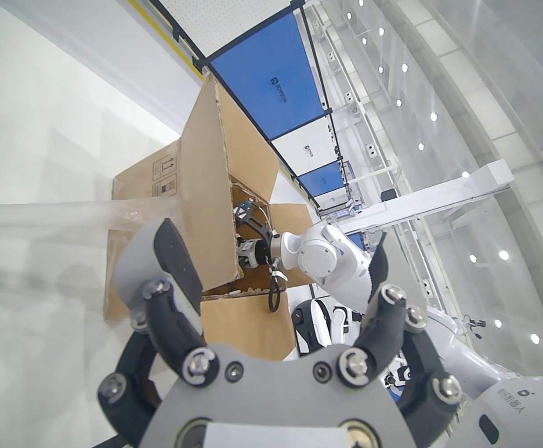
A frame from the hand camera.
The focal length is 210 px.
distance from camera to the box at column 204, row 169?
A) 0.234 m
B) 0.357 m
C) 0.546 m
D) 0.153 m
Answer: A)
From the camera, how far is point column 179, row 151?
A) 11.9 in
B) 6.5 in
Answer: A)
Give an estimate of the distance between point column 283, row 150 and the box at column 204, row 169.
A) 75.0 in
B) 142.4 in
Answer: B)
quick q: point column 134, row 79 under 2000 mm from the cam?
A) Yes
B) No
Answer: A)
